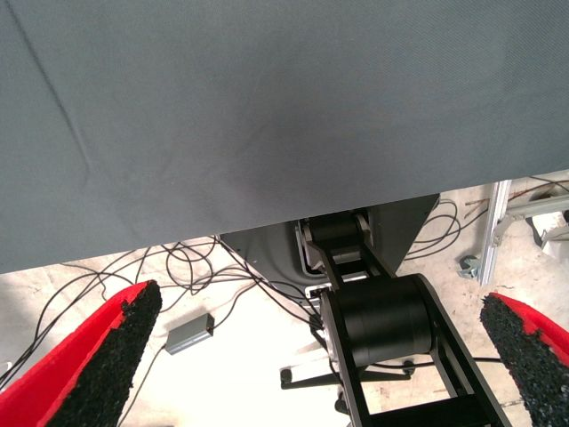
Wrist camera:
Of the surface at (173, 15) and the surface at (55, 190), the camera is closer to the surface at (173, 15).
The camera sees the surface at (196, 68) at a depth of 19 centimetres.
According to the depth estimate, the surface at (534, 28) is 20 centimetres from the camera.
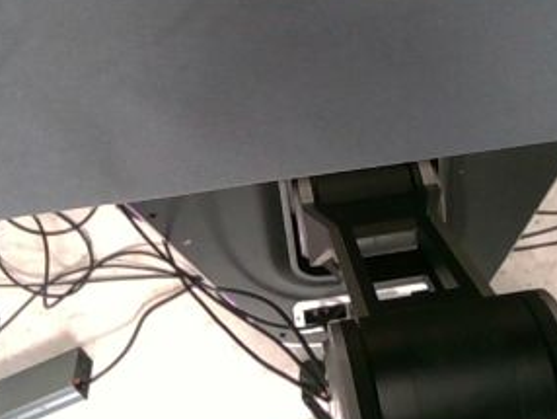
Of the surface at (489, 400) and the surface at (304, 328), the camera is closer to the surface at (489, 400).
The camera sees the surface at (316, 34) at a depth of 23 centimetres.
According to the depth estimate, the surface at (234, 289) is 100 centimetres from the camera.
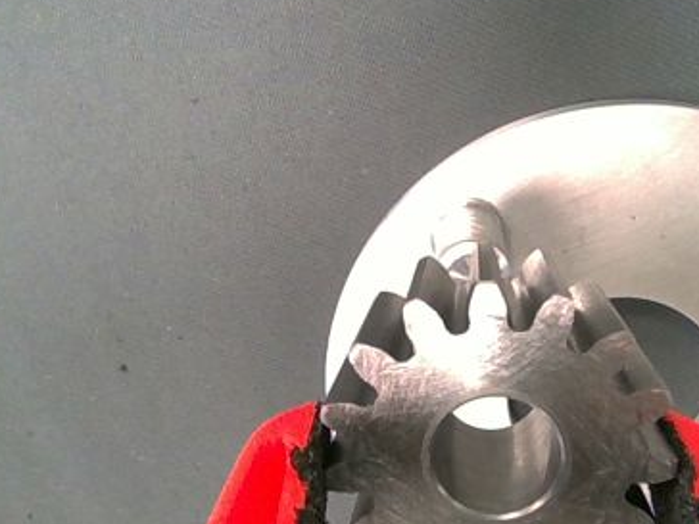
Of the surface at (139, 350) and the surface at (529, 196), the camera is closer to the surface at (529, 196).
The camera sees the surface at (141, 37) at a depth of 16 centimetres.
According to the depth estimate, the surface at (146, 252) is 18 centimetres from the camera.
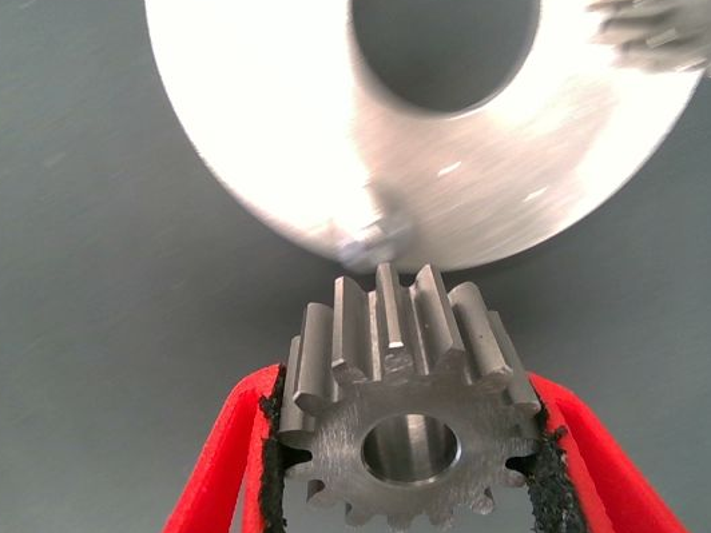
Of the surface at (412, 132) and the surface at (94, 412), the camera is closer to the surface at (412, 132).
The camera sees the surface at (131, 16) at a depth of 12 centimetres.
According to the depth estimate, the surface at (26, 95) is 13 centimetres from the camera.
